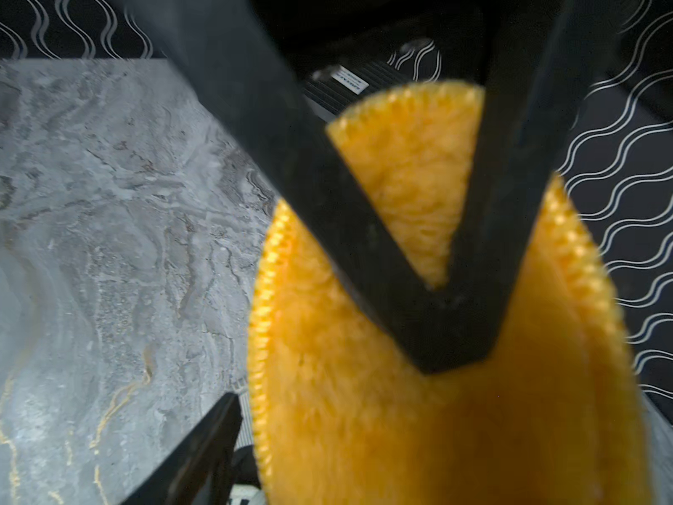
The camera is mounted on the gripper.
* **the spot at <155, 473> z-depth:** 64 mm
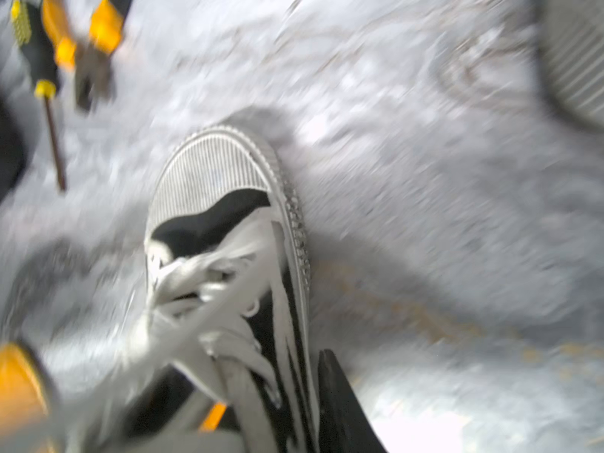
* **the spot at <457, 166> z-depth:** 138 mm
